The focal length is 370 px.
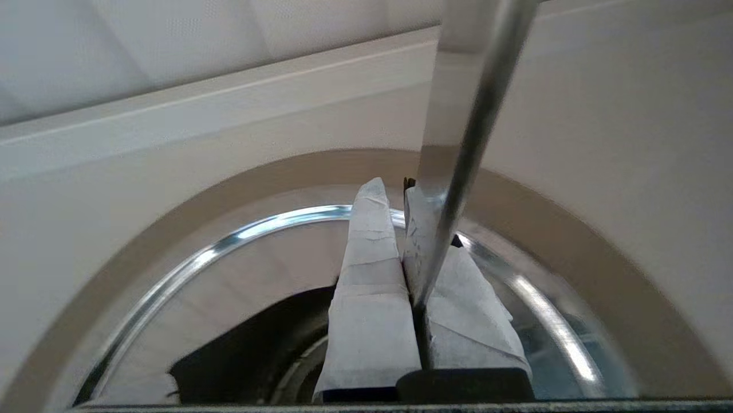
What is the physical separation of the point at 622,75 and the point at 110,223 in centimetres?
31.8

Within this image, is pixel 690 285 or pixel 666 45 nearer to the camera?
pixel 690 285

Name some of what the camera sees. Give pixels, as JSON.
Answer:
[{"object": "bronze-grey collar", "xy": [172, 213]}]

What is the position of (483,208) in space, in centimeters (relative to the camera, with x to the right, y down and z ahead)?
(5.9, 0.1, 19.1)

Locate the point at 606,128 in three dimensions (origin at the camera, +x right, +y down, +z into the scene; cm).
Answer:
(13.6, -4.5, 20.9)

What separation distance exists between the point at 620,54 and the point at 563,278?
0.161 metres

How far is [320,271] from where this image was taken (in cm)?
18.1

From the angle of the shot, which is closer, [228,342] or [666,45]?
[228,342]

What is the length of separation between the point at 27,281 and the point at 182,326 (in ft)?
0.323

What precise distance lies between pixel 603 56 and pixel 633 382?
193 mm

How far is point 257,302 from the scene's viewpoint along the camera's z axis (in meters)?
0.177

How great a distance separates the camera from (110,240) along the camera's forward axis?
0.205 m

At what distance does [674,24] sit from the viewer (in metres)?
0.238

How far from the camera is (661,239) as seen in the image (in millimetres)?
176

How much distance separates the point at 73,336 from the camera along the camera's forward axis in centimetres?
17.6

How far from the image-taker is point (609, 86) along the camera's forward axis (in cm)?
22.3

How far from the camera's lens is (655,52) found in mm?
231
